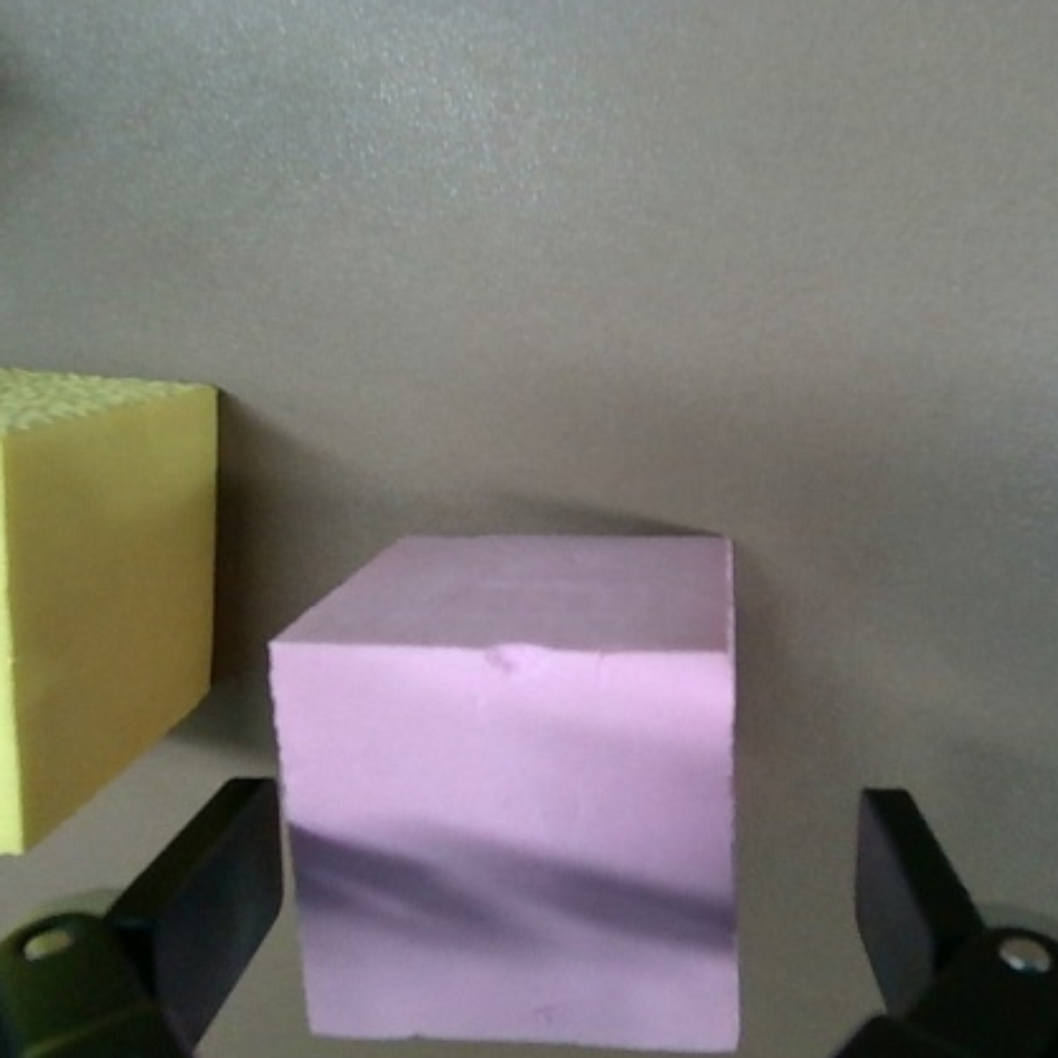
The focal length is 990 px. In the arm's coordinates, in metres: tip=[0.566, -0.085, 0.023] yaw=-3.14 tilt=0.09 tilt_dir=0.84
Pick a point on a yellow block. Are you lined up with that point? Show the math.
Yellow block: pixel (3, 597)
Going straight down, the gripper lands at: (570, 836)
Error right in the picture: about -0.073 m
Error up in the picture: about 0.050 m
Picture right, in the arm's axes = (cos(yaw), sin(yaw)) = (cos(-3.14), sin(-3.14)) = (-1.000, -0.002)
Picture up, in the arm's axes = (-sin(yaw), cos(yaw)) = (0.002, -1.000)
Move = error right * picture right + error up * picture up = -0.073 * (-1.000, -0.002) + 0.050 * (0.002, -1.000) = (0.073, -0.050) m
New position = tip + move = (0.566, -0.085) + (0.073, -0.050) = (0.639, -0.135) m
Length of the move = sqrt(0.073^2 + (-0.050)^2) = 0.088 m
Lined up (within 0.02 m)? 0.088 >= 0.02, so no
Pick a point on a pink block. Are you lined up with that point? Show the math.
Pink block: pixel (511, 848)
Going straight down, the gripper lands at: (570, 836)
Error right in the picture: about -0.004 m
Error up in the picture: about 0.015 m
Picture right, in the arm's axes = (cos(yaw), sin(yaw)) = (cos(-3.14), sin(-3.14)) = (-1.000, -0.002)
Picture up, in the arm's axes = (-sin(yaw), cos(yaw)) = (0.002, -1.000)
Move = error right * picture right + error up * picture up = -0.004 * (-1.000, -0.002) + 0.015 * (0.002, -1.000) = (0.004, -0.015) m
New position = tip + move = (0.566, -0.085) + (0.004, -0.015) = (0.570, -0.100) m
Length of the move = sqrt(0.004^2 + (-0.015)^2) = 0.016 m
Lined up (within 0.02 m)? 0.016 < 0.02, so yes
